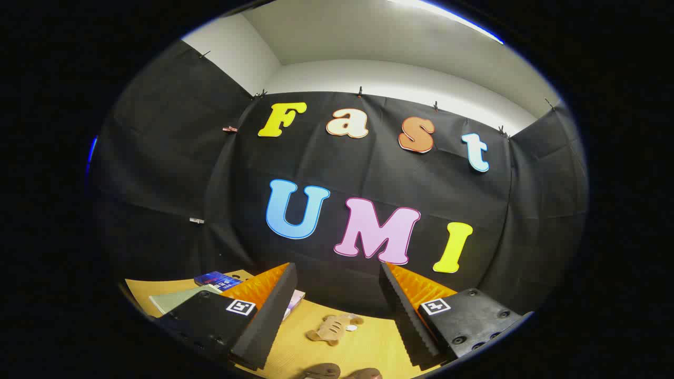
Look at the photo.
pixel x=455, y=114 further than 24 inches from cam
Write 1 for yes and 0 for no.

1

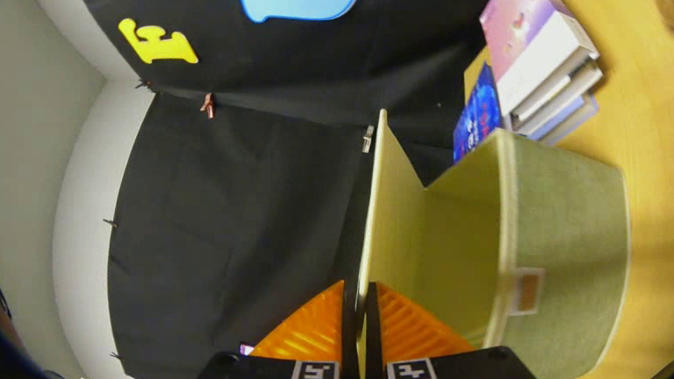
the blue-covered book at pixel x=478, y=117 further than 10 inches from cam
Write 1 for yes and 0 for no.

1

